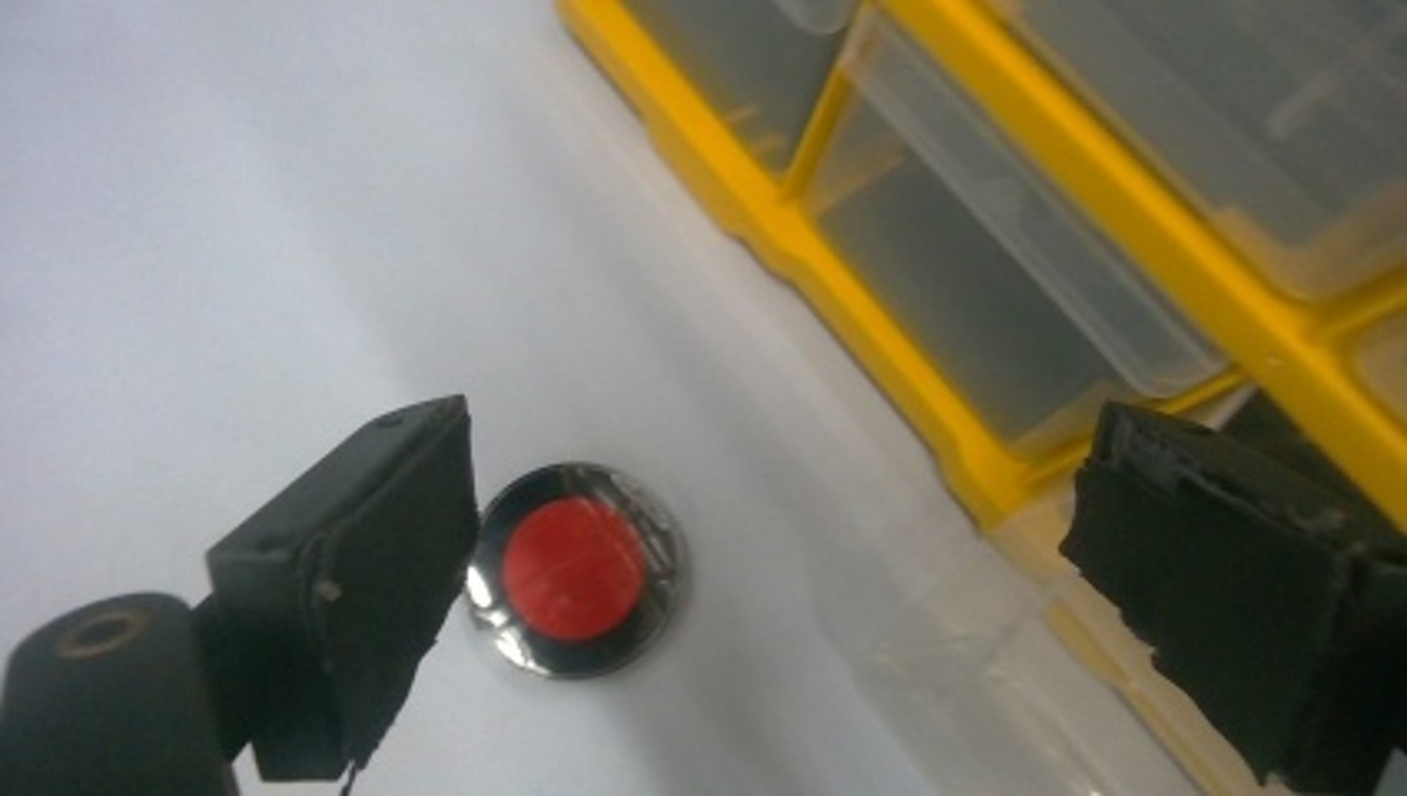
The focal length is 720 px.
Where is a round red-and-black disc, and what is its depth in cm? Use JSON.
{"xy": [579, 555], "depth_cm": 20.8}
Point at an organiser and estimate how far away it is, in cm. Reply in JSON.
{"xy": [1249, 91], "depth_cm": 12.8}
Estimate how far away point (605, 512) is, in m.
0.21
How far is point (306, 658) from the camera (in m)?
0.06
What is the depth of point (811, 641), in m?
0.22
